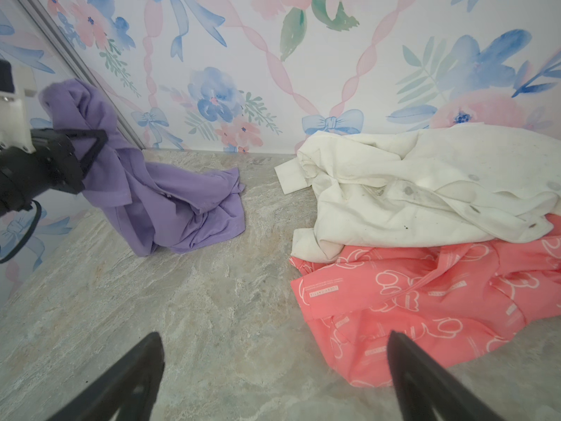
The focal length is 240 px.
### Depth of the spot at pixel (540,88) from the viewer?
39.7 centimeters.

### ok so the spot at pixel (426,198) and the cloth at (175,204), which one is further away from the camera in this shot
The cloth at (175,204).

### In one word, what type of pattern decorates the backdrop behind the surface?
Floral

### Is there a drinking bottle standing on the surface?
No, there is no drinking bottle on the surface.

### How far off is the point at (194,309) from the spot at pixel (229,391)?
14.4 centimeters.

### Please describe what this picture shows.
The picture shows purple, cream and coral-red fabric items on a mottled grey surface in front of a floral backdrop, with a black robotic gripper at the left touching the purple fabric and two blurred dark fingers at the bottom edge.

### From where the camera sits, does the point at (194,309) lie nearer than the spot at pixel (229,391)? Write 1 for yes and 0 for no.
0

